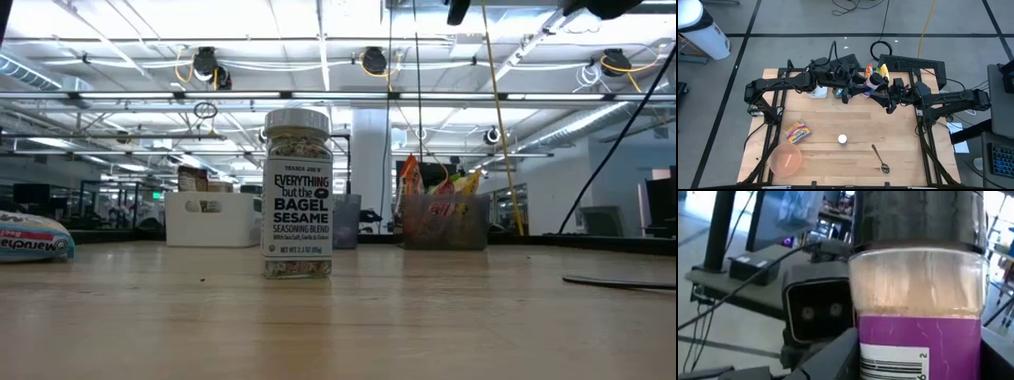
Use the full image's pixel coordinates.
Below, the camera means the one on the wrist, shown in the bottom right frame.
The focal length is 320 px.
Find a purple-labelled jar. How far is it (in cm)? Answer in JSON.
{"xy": [917, 298], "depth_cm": 8.7}
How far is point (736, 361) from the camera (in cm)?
212.1
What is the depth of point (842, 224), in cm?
330.9
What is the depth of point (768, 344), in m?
2.416
